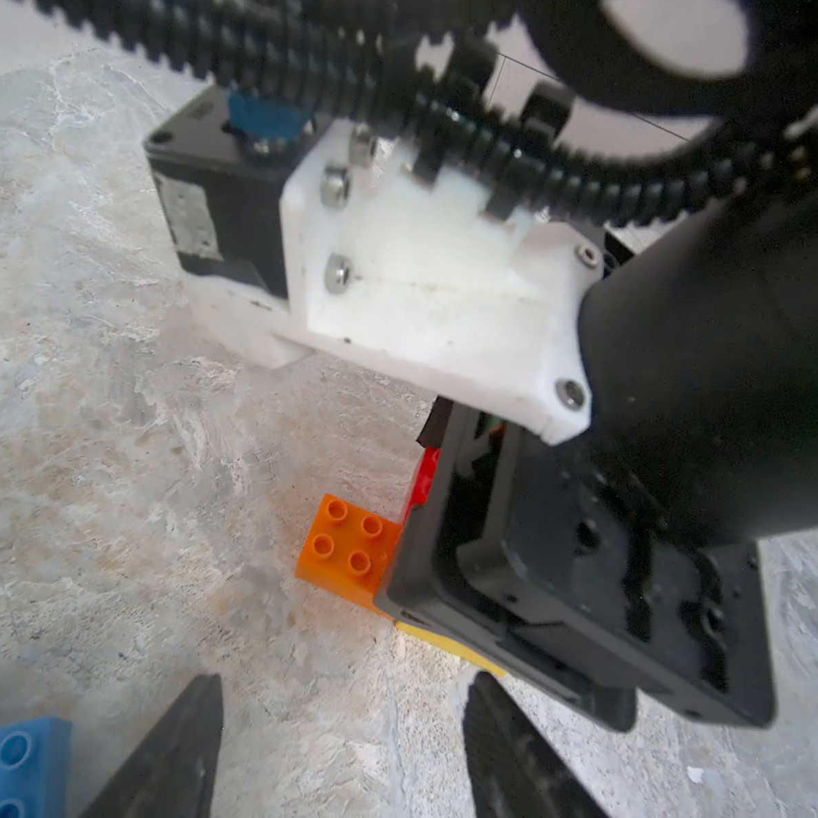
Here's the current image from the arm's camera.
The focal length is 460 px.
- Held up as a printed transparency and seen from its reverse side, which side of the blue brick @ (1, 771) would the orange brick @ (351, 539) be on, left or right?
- Left
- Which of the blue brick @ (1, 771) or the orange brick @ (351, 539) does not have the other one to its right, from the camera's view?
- The orange brick
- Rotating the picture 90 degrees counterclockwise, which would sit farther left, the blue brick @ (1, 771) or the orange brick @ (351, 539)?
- The orange brick
